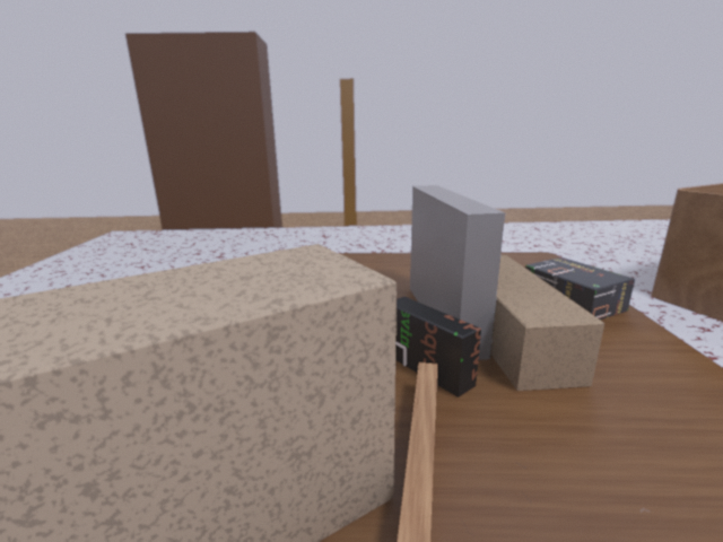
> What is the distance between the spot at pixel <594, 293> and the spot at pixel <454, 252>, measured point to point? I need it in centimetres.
12.0
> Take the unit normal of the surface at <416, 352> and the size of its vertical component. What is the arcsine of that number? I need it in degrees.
0
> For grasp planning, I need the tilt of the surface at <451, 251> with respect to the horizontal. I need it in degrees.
90
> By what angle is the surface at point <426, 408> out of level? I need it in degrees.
0
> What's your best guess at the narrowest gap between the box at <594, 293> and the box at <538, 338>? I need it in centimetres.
2.3
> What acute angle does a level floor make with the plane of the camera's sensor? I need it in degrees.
71
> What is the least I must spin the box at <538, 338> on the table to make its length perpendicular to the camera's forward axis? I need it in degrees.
86
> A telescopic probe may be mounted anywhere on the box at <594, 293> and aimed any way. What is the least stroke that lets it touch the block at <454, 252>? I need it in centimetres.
7.0
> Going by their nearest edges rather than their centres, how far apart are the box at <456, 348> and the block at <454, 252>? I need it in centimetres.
1.3
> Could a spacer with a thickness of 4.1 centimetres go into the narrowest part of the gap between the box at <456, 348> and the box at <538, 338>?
no
